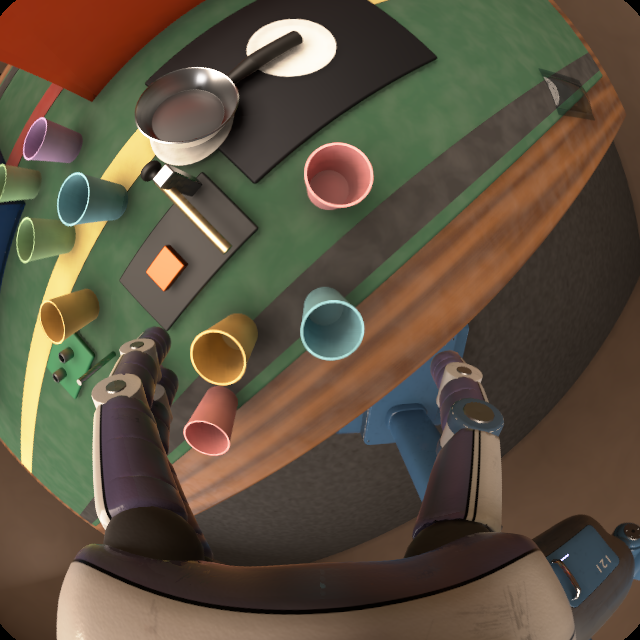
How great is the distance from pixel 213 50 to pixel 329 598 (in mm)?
432

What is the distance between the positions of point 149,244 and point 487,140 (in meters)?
0.469

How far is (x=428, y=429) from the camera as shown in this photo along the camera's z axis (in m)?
0.842

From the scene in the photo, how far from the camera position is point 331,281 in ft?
1.021

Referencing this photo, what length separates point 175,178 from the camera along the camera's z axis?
0.633 feet

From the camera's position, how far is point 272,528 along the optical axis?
1680 millimetres

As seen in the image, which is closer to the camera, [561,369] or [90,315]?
[90,315]

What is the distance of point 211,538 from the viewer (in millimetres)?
1745

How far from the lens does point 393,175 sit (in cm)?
27.7

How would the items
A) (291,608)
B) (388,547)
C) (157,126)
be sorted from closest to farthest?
(291,608), (157,126), (388,547)

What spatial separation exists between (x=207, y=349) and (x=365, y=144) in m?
0.299

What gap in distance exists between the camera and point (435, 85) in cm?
23.4

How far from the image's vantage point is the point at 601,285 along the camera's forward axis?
1.220 metres

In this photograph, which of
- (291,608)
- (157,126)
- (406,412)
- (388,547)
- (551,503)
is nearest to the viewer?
(291,608)

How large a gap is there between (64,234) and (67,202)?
77mm

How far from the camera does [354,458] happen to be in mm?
1433

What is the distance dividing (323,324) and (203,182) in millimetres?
223

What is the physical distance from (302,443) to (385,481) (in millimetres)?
1518

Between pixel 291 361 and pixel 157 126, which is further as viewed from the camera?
pixel 291 361

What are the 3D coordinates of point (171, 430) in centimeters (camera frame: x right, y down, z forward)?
(-24.6, 18.3, 36.8)

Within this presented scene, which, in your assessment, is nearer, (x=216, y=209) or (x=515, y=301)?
(x=216, y=209)

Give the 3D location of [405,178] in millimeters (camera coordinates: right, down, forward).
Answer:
(103, -170, 278)

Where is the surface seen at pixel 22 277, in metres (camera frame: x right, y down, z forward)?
(-0.541, -0.077, 0.259)
